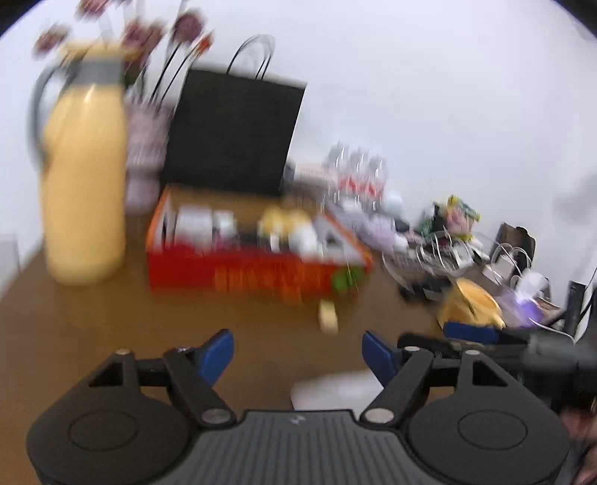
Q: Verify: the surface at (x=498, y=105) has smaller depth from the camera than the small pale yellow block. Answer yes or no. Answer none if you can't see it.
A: No
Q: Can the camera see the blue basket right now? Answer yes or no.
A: No
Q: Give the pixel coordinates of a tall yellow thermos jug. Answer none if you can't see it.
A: (x=88, y=187)
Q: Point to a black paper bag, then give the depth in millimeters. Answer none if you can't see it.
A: (x=235, y=134), 498 millimeters
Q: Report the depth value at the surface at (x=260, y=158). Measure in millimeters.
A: 537 millimeters
